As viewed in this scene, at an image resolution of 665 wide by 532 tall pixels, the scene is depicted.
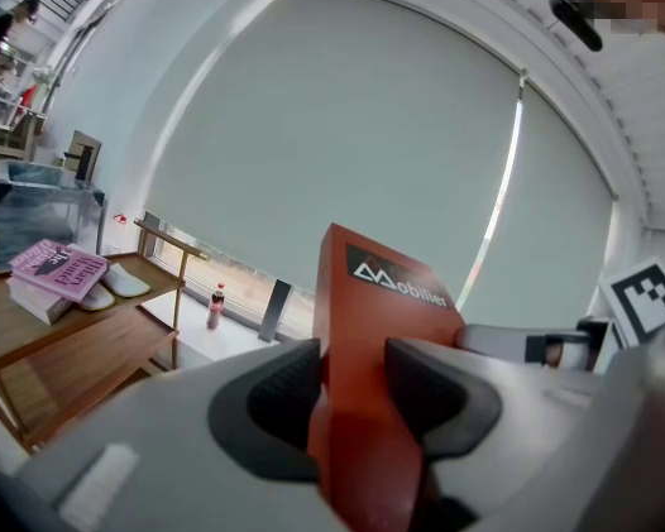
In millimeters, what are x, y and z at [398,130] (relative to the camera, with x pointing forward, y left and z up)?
(679, -283, 593)

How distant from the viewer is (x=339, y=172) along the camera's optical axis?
28.58 inches

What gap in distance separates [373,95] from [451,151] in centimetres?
44.9

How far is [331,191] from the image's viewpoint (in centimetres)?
74.3

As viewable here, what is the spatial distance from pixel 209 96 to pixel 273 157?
533 millimetres

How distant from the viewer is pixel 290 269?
81.2 cm

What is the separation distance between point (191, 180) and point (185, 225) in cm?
21.6

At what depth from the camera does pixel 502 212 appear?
2.369 feet

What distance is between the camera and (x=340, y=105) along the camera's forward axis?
663 millimetres

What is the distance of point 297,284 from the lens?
2.702 feet

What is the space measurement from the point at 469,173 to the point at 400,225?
446mm

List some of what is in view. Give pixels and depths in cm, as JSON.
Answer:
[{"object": "pale blind", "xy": [359, 149], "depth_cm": 70.4}]

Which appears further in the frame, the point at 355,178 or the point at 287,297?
the point at 287,297

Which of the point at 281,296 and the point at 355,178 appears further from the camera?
the point at 281,296

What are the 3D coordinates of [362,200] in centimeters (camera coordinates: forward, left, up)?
(74.6, -12.1, 27.2)

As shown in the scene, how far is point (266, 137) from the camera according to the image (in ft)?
2.300

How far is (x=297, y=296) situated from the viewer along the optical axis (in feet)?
3.321
